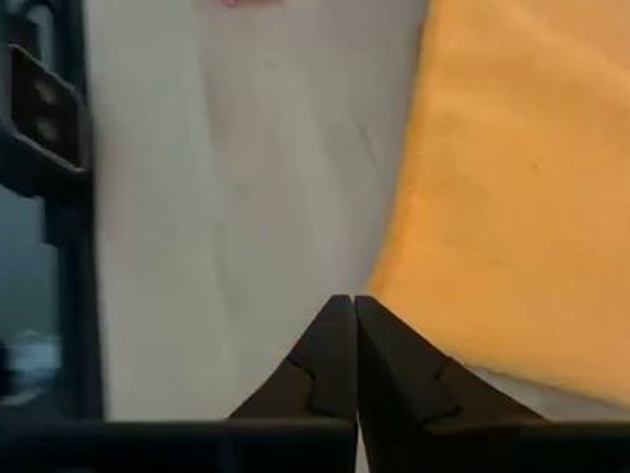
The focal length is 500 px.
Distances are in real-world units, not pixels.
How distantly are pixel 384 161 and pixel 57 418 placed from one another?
0.512 ft

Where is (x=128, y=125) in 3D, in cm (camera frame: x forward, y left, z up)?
(22.5, 8.5, 5.0)

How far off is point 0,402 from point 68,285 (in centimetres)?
4.9

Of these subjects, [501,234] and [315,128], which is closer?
[501,234]

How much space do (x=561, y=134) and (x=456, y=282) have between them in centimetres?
7.0

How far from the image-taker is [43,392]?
18.8 cm

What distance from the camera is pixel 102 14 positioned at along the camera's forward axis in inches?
9.95

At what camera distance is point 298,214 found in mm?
195

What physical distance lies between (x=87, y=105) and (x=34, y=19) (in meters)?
0.064

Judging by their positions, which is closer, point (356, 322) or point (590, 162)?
point (356, 322)

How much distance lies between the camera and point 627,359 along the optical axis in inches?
6.20

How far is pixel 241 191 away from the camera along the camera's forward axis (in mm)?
203

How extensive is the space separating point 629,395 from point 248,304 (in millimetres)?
128

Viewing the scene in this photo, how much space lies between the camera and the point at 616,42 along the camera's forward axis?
0.194 meters

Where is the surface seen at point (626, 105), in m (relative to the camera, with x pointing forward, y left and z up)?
(0.185, -0.116, 0.049)

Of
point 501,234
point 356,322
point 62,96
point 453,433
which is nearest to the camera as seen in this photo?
point 453,433

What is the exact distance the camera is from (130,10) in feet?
0.820

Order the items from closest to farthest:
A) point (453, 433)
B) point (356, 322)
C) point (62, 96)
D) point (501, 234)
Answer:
point (453, 433) → point (356, 322) → point (501, 234) → point (62, 96)

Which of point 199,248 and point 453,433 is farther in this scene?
point 199,248

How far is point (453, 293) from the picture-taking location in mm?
174

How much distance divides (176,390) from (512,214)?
5.37 inches

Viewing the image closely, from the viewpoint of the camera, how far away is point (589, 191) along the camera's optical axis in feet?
0.581

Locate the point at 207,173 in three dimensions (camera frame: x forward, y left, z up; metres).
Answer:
(0.209, 0.045, 0.027)
